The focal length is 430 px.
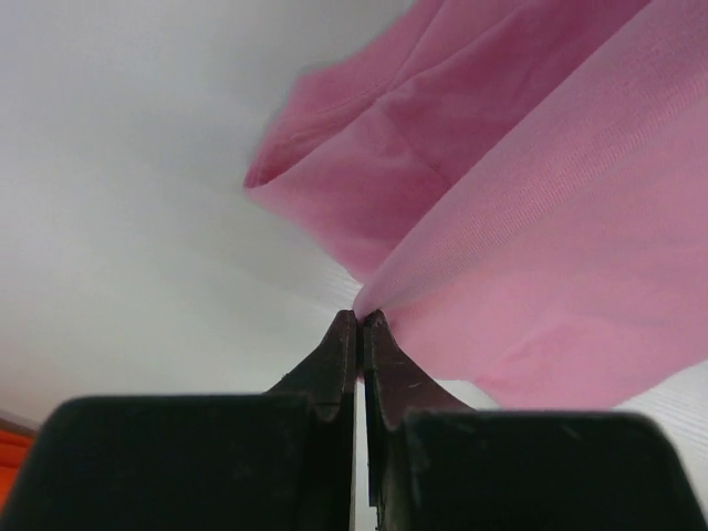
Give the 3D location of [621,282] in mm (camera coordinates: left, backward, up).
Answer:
(-121, -199, -8)

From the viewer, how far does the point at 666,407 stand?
9.93 inches

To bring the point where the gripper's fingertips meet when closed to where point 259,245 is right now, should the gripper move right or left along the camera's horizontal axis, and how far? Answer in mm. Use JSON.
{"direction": "left", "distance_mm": 56}

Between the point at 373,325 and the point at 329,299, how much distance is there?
12.1 cm

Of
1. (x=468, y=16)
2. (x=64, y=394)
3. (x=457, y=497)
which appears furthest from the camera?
(x=64, y=394)

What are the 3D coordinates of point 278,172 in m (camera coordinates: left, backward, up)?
(0.040, -0.212, 0.046)

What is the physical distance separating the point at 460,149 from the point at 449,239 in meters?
0.071

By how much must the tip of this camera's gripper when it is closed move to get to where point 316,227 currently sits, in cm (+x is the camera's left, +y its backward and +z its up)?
(2.2, -6.9, 3.9)

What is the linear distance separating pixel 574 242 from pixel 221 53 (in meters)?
0.180

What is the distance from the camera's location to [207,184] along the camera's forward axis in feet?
0.737

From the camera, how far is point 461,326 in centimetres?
18.9

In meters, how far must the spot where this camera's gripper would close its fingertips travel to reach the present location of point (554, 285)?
0.101

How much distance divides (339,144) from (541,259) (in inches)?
4.08

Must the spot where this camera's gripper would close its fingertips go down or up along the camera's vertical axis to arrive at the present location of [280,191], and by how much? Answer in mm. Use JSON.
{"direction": "up", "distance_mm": 55}

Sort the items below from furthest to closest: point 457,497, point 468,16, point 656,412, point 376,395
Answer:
point 656,412 → point 468,16 → point 376,395 → point 457,497

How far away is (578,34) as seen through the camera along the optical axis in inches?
6.79

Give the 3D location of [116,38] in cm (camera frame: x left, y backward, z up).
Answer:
(11.5, -20.1, 10.7)

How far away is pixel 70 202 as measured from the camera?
23.7 cm

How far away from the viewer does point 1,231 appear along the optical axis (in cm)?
25.0

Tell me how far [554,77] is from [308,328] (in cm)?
17.7

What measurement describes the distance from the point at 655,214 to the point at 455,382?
4.91 inches

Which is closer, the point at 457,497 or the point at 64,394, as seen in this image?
the point at 457,497

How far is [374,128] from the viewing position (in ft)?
0.645

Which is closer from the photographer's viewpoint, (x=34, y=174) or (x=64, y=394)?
(x=34, y=174)

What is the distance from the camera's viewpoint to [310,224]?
218 mm

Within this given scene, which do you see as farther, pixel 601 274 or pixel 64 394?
pixel 64 394

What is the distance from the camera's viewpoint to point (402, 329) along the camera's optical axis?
6.69 inches
